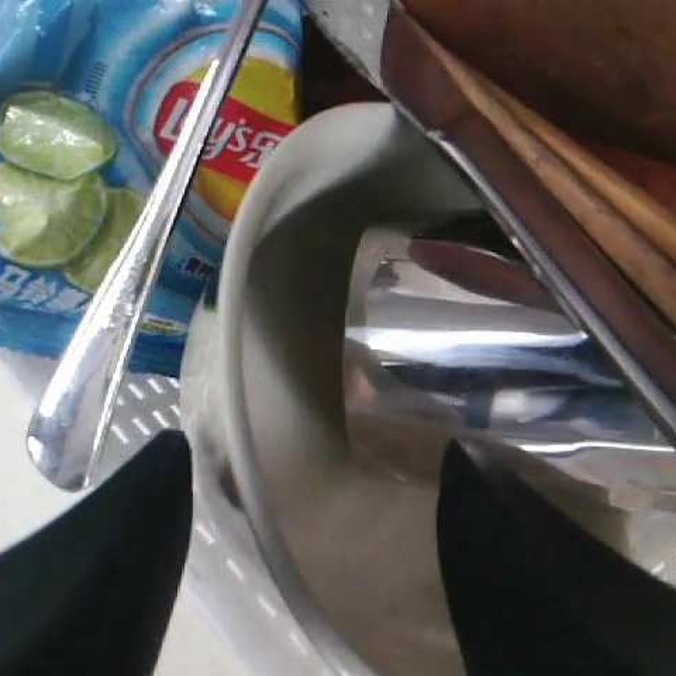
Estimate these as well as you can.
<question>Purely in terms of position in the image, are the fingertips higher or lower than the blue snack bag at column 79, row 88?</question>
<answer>lower</answer>
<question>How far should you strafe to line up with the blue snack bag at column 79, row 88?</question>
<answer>left 4.8cm</answer>
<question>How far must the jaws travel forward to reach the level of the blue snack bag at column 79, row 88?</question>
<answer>~5.6cm</answer>
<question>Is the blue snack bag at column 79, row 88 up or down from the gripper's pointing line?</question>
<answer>up</answer>
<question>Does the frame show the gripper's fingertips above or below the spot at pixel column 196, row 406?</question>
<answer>below</answer>
